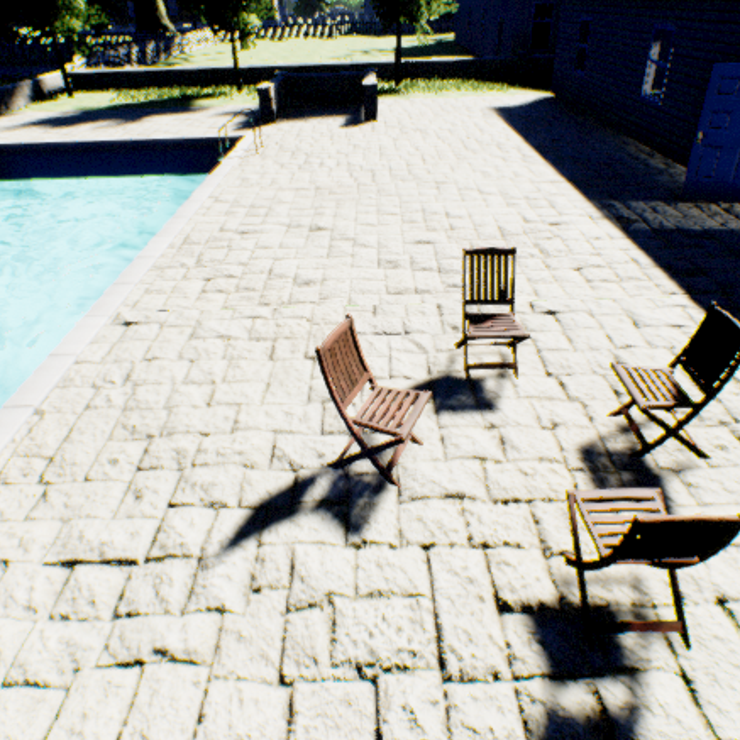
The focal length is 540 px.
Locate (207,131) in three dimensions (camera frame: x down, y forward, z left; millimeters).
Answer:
(-7022, 15105, 4755)

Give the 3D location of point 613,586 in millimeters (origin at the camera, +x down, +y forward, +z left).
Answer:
(1346, 3632, -1549)

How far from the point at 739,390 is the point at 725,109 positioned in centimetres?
587

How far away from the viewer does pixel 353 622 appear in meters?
3.51

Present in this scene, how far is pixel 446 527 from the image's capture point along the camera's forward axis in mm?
4025

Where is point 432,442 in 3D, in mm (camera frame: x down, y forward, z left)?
(585, 4698, -531)

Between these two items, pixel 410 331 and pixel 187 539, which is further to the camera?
pixel 410 331

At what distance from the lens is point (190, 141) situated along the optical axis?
14.4m

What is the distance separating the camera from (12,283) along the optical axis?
1248 cm

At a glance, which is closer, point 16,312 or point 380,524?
point 380,524

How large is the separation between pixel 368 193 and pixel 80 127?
11593 millimetres

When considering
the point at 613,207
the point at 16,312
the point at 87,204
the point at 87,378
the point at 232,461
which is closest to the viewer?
the point at 232,461

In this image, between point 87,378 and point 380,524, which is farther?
point 87,378

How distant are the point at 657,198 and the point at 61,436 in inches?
382

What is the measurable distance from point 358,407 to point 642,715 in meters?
2.93

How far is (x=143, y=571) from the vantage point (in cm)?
384

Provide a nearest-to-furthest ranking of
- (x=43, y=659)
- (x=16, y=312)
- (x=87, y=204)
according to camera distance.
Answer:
1. (x=43, y=659)
2. (x=16, y=312)
3. (x=87, y=204)

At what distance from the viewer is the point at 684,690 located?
316 centimetres

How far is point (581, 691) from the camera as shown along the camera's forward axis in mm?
3168

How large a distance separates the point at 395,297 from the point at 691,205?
5982mm

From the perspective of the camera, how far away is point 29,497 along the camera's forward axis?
4.38m

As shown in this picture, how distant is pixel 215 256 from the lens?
791cm

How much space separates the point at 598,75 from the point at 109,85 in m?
20.2
